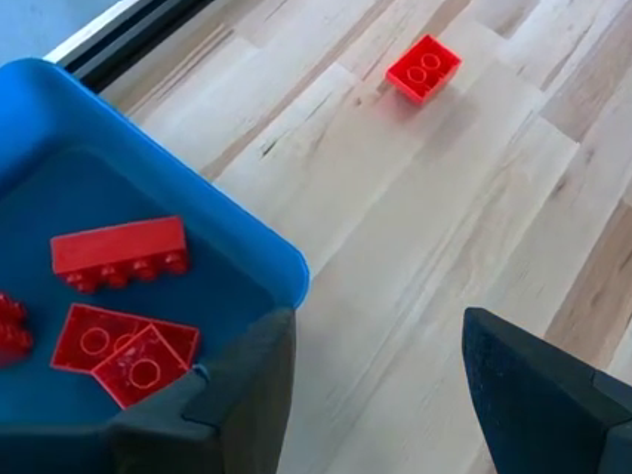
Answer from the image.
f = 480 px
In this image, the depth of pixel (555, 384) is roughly 69 mm.
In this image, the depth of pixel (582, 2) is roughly 393 mm.
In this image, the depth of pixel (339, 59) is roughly 346 mm.
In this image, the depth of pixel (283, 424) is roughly 90 mm.
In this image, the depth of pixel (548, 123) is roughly 346 mm.
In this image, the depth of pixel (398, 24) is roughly 364 mm.
